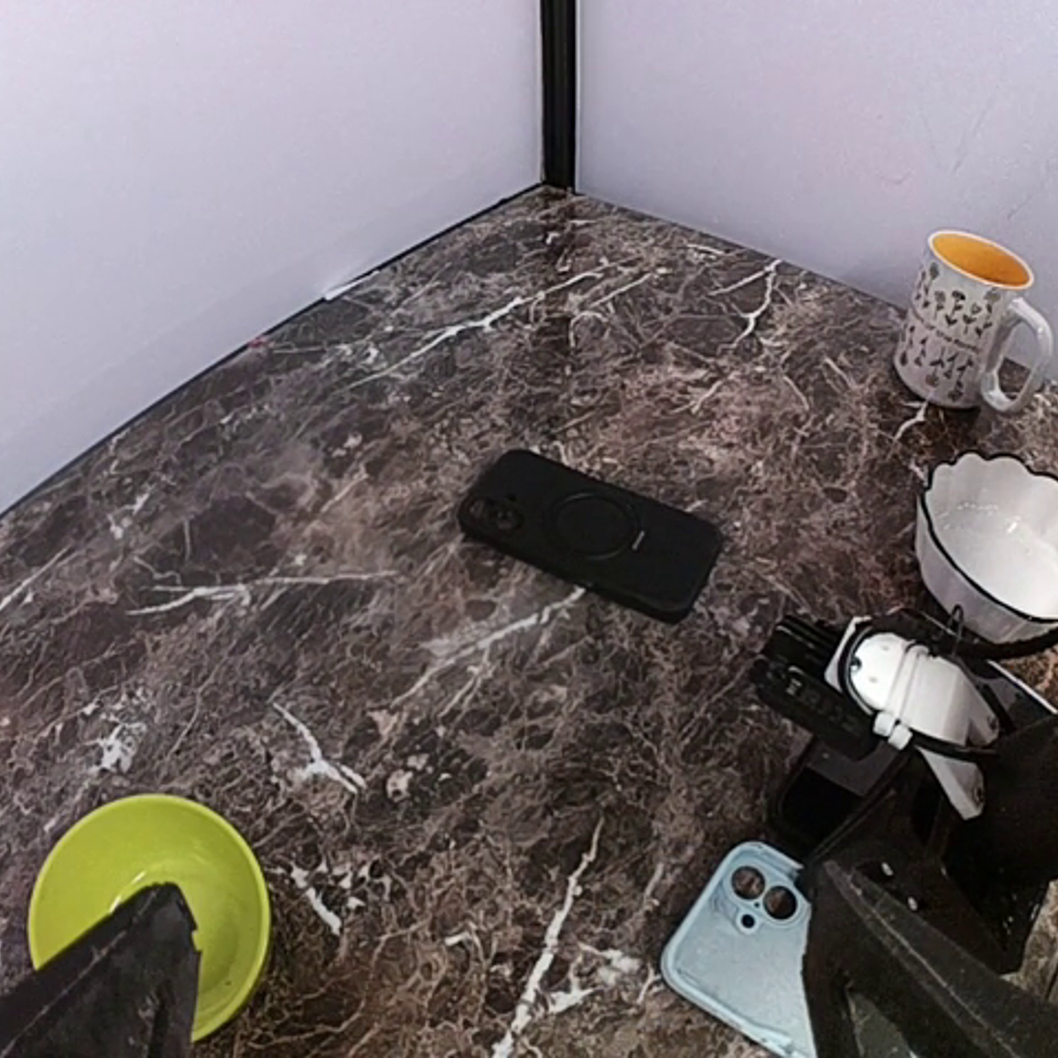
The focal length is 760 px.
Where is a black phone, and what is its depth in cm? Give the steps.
Position in the image: (602, 538)
Opposite edges: (475, 486), (706, 579)
Apparent span = sqrt((706 - 475)**2 + (579 - 486)**2) = 249 px
Real span ~ 15.1 cm
Depth = focal length * real span / apparent span = 760 * 15.1 / 249 = 46.1 cm
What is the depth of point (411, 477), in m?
0.496
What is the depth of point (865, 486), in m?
0.468
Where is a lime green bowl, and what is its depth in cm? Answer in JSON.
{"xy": [146, 838], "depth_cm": 30.1}
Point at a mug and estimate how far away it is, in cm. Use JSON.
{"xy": [970, 307], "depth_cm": 45.0}
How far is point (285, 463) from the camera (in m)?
0.511
